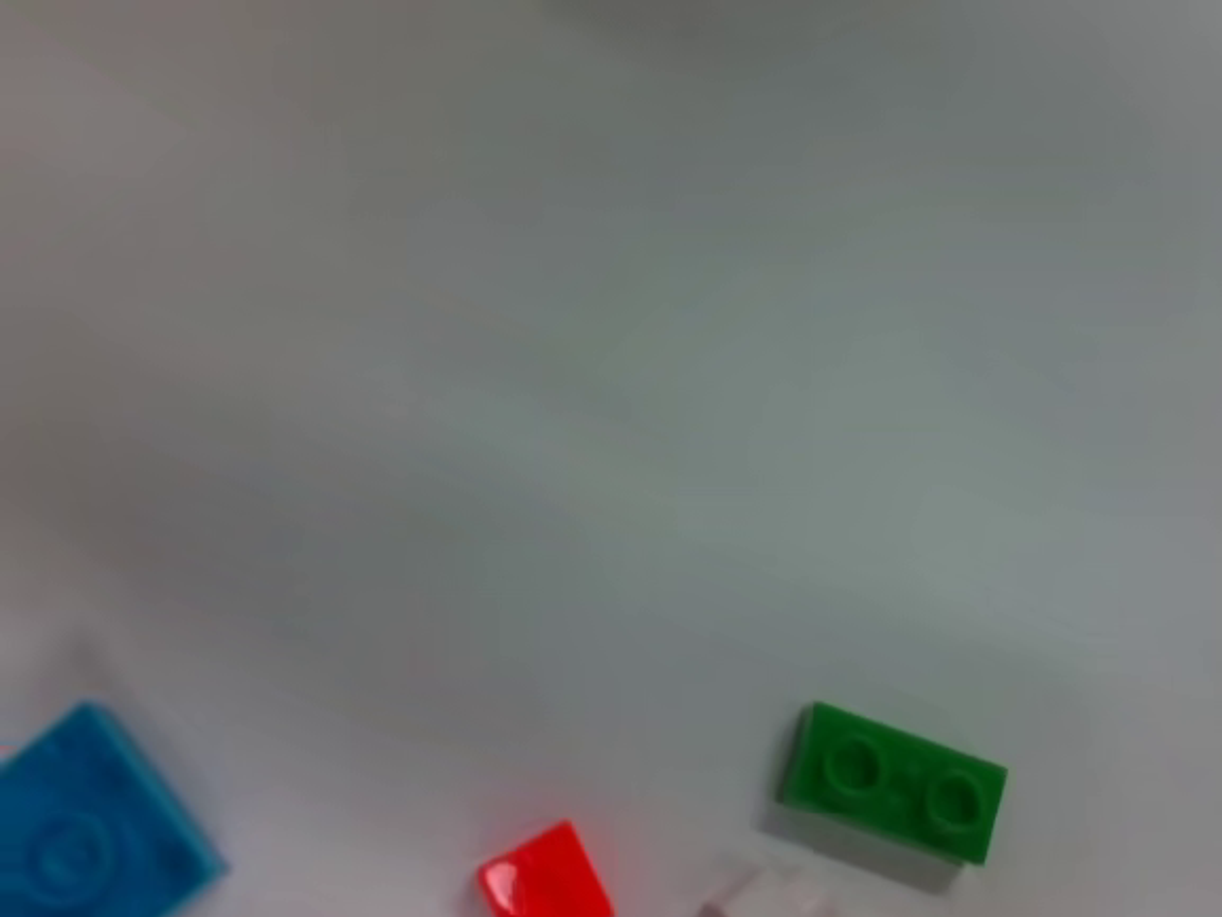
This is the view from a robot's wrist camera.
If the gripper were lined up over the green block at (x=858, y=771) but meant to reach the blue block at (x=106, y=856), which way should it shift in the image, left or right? left
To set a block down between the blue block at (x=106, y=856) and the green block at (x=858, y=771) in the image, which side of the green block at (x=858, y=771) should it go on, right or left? left
